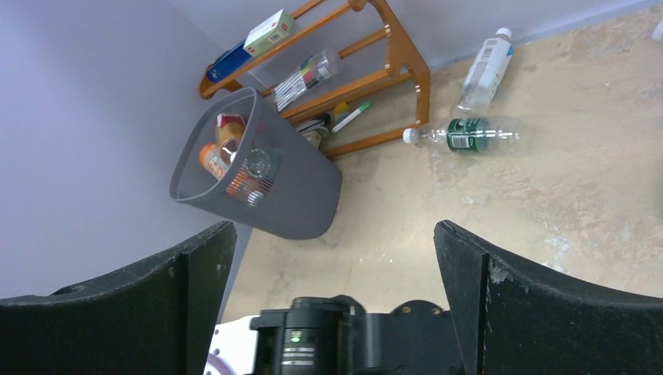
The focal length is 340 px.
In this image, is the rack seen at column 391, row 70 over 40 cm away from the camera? Yes.
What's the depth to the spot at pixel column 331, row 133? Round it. Maybe 92 cm.
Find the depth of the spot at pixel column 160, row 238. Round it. It's roughly 83 cm from the lens.
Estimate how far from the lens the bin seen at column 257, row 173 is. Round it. It's 62 cm away.
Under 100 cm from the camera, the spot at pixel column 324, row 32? Yes.
